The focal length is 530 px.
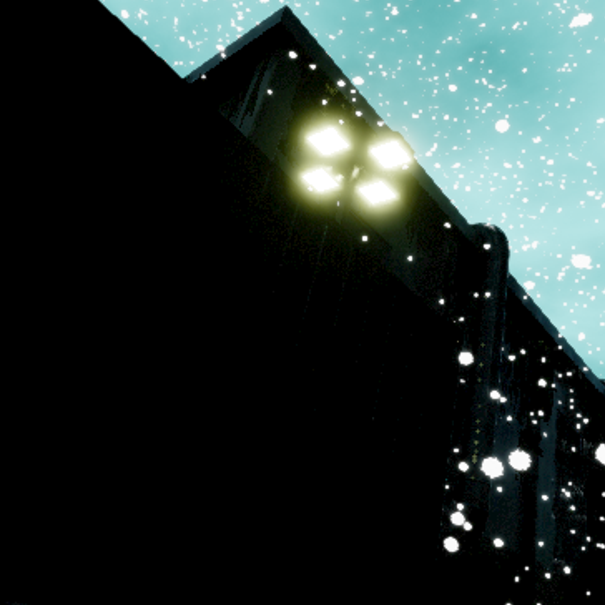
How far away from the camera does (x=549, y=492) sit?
27.3m

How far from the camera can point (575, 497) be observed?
29972 millimetres

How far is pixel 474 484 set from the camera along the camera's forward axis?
59.3ft

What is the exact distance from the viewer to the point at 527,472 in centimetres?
2518

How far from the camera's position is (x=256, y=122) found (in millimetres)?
14051

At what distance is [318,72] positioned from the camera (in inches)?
622

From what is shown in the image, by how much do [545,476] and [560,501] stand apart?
7.00 feet

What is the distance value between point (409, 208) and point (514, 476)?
1284 centimetres

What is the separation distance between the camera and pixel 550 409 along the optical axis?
27.1m

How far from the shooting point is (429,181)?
65.4 ft

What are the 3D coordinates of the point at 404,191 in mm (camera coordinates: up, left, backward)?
(4148, -3645, -19910)

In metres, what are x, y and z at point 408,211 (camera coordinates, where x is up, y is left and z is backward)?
(3.52, -3.87, -20.52)

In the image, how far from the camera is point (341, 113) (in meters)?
17.1

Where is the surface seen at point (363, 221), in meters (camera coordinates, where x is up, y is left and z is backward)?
(2.82, -1.97, -18.29)
